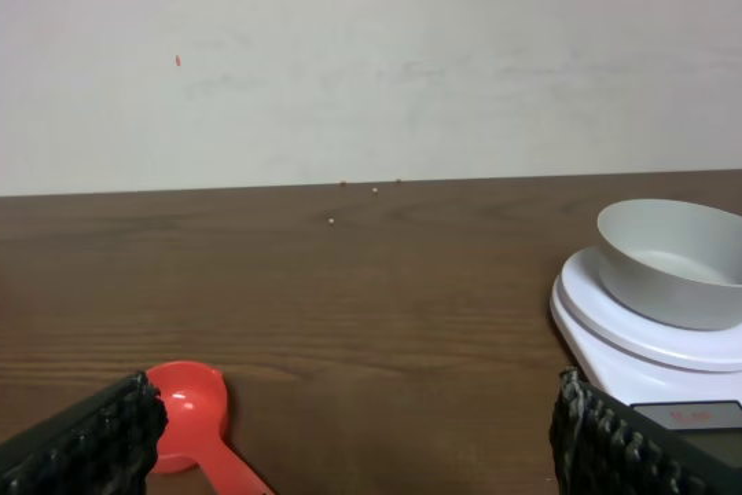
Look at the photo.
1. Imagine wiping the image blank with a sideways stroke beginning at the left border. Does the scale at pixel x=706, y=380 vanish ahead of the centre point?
no
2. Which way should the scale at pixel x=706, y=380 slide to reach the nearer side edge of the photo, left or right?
right
